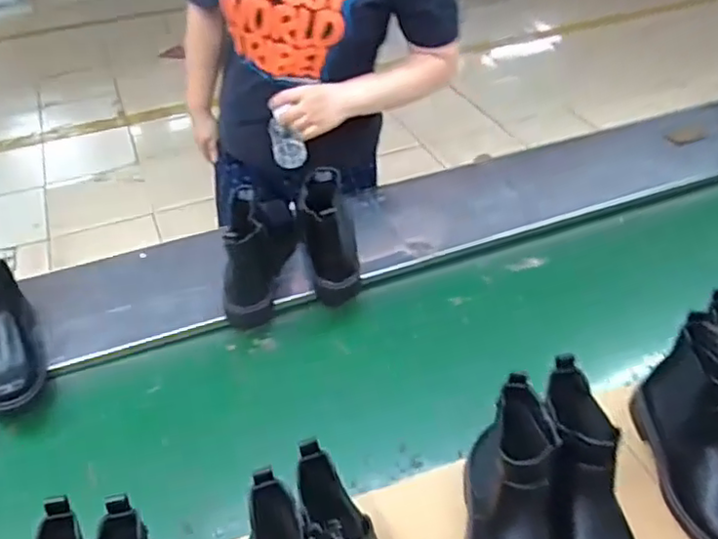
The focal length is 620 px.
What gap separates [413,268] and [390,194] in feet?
0.834

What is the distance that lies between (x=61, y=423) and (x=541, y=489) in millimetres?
622

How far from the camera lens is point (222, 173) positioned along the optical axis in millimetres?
1450

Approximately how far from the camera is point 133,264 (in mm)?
1089

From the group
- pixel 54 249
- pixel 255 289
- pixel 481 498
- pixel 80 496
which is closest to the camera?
pixel 481 498

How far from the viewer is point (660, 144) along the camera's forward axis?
1325mm

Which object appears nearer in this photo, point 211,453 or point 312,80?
point 211,453

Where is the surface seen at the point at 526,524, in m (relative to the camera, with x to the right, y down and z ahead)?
(0.170, 0.260, 0.637)

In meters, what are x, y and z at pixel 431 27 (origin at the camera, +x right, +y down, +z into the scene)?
(0.134, -0.451, 1.170)

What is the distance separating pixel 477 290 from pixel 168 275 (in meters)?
0.532

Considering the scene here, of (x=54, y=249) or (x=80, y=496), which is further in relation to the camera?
(x=54, y=249)

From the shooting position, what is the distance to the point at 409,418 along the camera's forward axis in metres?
0.851

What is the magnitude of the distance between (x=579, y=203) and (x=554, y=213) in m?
0.062

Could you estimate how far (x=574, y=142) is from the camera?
4.502ft

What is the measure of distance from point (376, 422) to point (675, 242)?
1.968ft

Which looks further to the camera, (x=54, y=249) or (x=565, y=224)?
(x=54, y=249)

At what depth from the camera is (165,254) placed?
43.37 inches

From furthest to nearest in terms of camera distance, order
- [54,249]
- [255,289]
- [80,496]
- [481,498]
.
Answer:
[54,249] > [255,289] > [80,496] > [481,498]

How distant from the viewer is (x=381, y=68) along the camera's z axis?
3.998 ft

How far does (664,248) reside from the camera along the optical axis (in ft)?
3.472

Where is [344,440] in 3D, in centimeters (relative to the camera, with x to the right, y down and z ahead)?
(-2.0, 23.2, 84.2)

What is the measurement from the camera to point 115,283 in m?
1.061

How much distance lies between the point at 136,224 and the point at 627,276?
7.246ft
